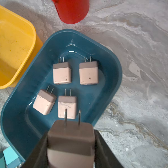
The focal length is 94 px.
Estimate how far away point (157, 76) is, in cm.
20.1
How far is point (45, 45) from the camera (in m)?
0.192
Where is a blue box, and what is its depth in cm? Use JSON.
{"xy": [13, 102], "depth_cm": 20.6}
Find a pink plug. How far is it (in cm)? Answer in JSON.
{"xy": [71, 135], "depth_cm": 7.5}
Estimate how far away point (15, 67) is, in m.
0.283
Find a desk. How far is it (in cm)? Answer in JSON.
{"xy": [161, 72], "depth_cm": 20.0}
